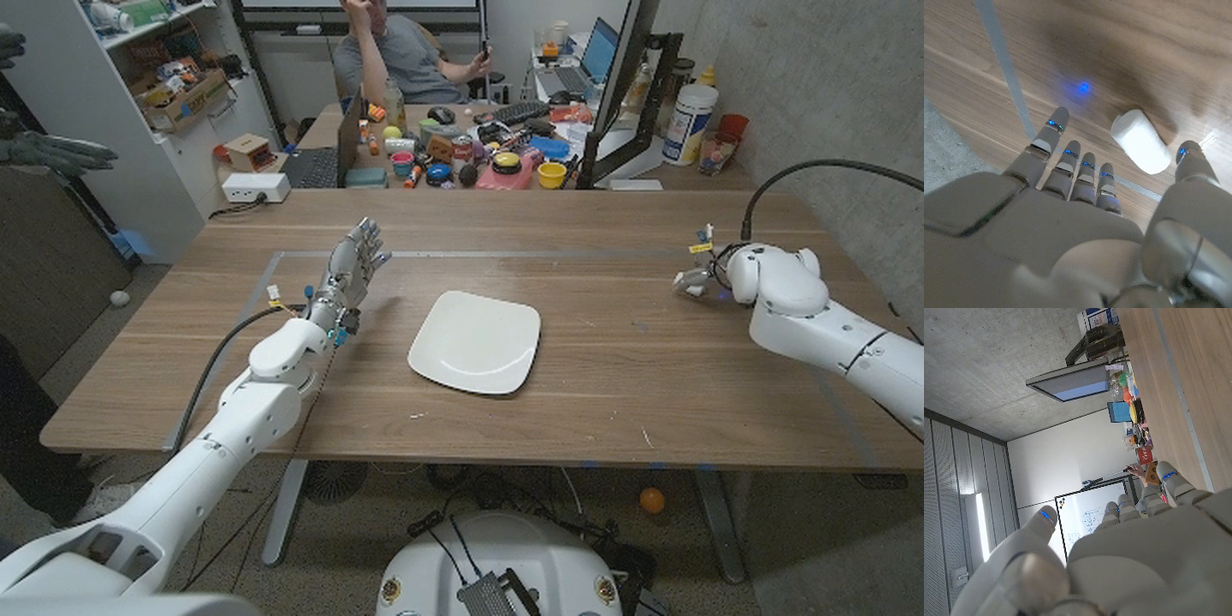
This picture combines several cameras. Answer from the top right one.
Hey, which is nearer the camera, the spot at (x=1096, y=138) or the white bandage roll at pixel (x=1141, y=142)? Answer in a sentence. The white bandage roll at pixel (x=1141, y=142) sits closer.
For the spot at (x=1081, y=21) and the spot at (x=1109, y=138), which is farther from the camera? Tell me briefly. Probably the spot at (x=1109, y=138).
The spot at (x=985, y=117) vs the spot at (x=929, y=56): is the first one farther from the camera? Yes
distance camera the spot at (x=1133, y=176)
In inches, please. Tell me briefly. Looks like 9.7 inches.
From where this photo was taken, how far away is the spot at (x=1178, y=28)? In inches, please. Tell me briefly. Somewhere near 4.1 inches.
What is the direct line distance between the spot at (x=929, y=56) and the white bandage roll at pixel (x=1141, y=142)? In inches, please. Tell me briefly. ~11.3 inches
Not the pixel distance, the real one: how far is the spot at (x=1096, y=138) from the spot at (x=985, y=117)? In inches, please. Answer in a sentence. I get 8.2 inches.
